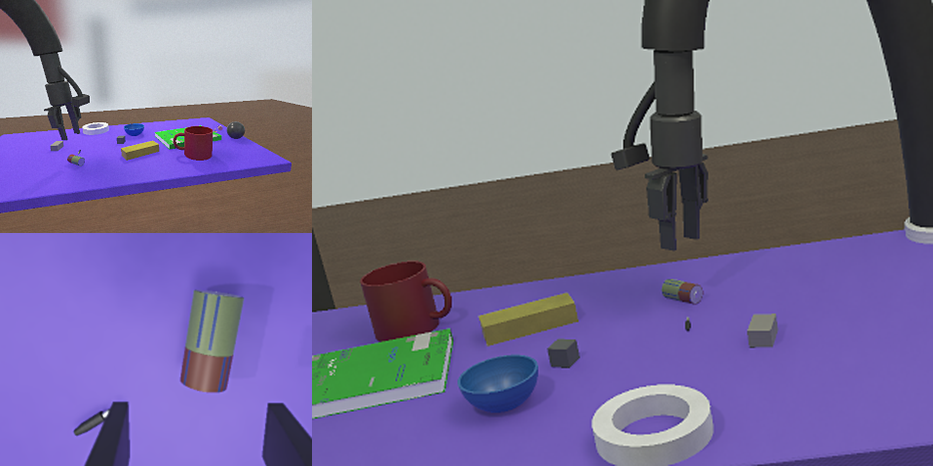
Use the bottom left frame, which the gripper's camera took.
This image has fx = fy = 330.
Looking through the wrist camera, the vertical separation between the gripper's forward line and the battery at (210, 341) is 0.5 inches up.
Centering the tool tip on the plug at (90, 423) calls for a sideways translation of 2.2 inches left.
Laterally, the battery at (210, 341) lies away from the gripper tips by 0.4 inches right.
